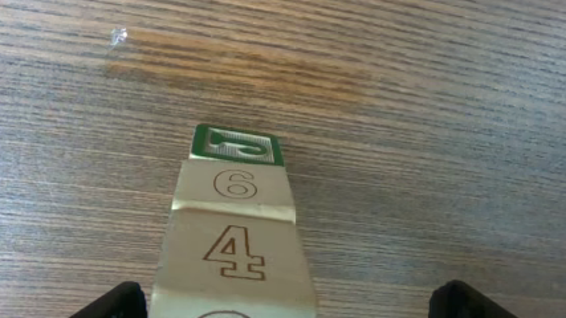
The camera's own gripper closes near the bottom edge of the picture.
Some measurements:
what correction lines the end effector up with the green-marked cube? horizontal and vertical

left 0.9 in, up 0.4 in

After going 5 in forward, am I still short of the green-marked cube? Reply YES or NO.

NO

